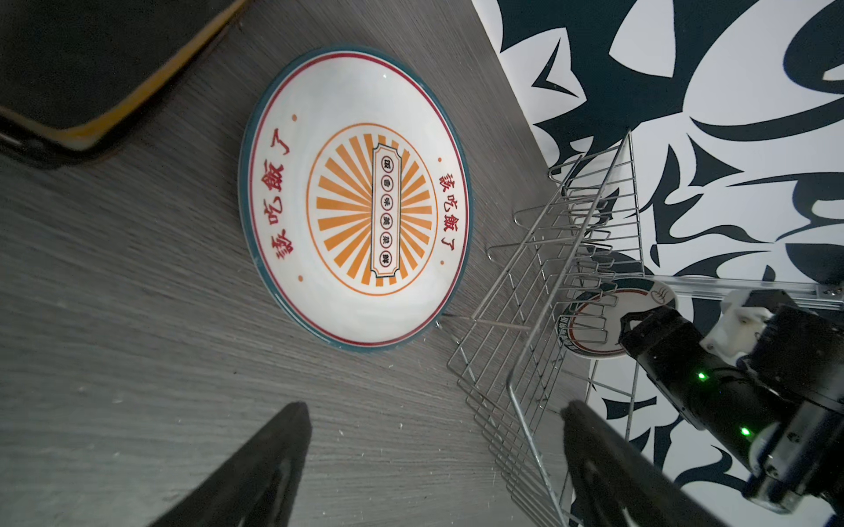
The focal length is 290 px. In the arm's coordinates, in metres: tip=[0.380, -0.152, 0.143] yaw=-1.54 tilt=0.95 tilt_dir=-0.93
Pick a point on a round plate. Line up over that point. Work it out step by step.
Round plate: at (356, 205)
Going straight down, the gripper lands at: (267, 345)
Offset right in the picture ≈ 0.059 m
Offset up in the picture ≈ 0.086 m
Picture right, in the arm's axes = (cos(yaw), sin(yaw)) = (cos(-1.54), sin(-1.54)) = (0.031, -1.000)
Picture up, in the arm's axes = (-sin(yaw), cos(yaw)) = (1.000, 0.031)
Move = offset right × picture right + offset up × picture up = 0.059 × (0.031, -1.000) + 0.086 × (1.000, 0.031) = (0.088, -0.056) m
Goal = tip + move = (0.380, -0.152) + (0.088, -0.056) = (0.468, -0.208) m
Length of the move = √(0.088² + (-0.056)²) = 0.104 m
Already lined up (within 0.02 m)? 0.104 ≥ 0.02, so no
